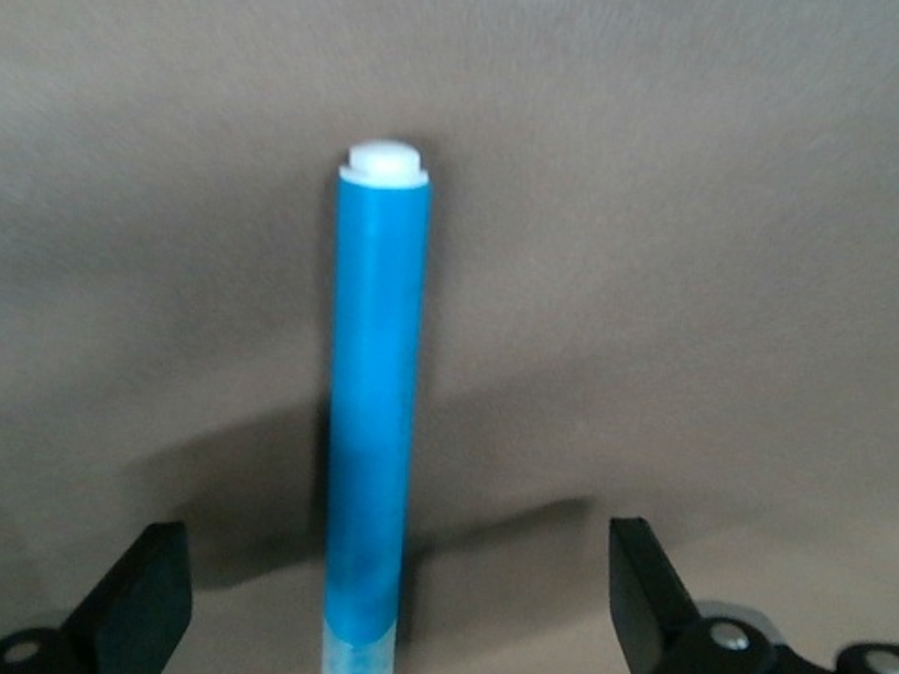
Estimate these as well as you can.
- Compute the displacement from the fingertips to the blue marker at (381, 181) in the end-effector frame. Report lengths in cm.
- 0.0 cm to the left; 7.9 cm up; 3.5 cm back
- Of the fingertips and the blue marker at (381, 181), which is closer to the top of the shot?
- the blue marker at (381, 181)
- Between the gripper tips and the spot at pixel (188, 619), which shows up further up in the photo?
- the gripper tips
